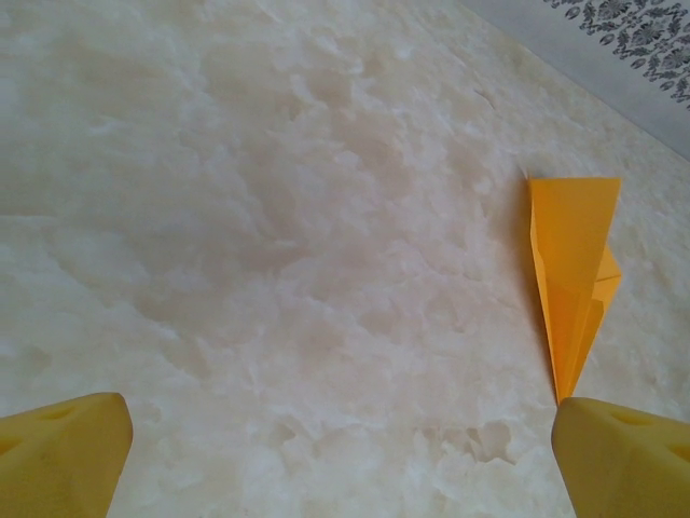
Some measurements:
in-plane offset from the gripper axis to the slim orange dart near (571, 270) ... 0.183 m right, then 0.080 m down
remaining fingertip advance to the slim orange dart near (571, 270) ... 0.230 m
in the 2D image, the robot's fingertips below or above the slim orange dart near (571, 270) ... below
